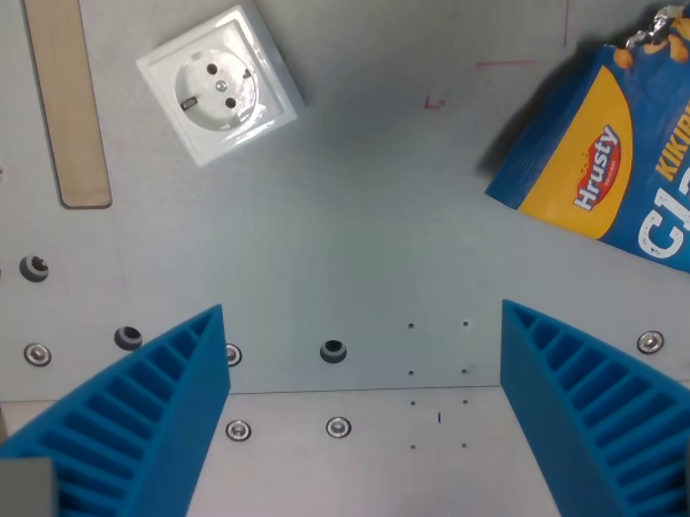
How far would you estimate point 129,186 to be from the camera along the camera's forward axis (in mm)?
493

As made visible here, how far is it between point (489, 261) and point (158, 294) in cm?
25.0

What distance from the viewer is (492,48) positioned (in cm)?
45.0

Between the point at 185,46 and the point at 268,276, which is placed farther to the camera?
the point at 268,276

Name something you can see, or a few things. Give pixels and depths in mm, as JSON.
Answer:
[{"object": "light wooden strip", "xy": [68, 89], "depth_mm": 465}, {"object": "blue Hrusty snack bag", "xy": [630, 146], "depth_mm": 420}, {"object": "white wall socket", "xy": [221, 84], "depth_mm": 417}, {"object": "grey metal table", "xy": [376, 193], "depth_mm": 493}]

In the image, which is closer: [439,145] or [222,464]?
[439,145]

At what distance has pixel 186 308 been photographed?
0.535 m

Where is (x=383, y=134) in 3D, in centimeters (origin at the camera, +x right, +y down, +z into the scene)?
(2.6, -8.4, 47.5)

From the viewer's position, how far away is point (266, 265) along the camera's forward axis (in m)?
0.518

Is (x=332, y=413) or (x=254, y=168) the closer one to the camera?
(x=254, y=168)

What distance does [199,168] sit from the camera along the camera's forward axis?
48.7cm

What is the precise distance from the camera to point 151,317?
1.766ft

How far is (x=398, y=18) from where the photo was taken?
1.453 feet

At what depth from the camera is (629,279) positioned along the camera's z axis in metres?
0.518

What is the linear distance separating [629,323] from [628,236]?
0.376 ft

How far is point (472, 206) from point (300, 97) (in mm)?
144

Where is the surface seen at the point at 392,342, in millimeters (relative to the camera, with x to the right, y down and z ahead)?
(38, 67, 545)

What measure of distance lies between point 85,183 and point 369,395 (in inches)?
10.65
